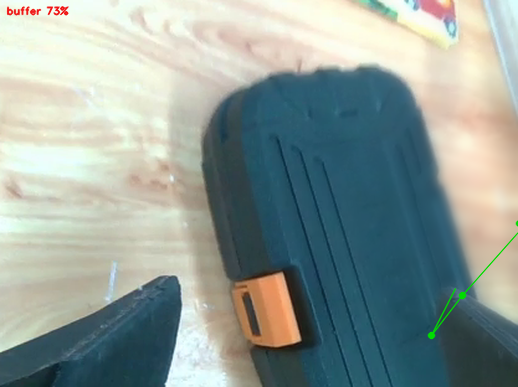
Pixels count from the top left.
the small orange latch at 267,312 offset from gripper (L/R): left: 0.022 metres
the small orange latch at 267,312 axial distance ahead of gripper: 0.047 metres
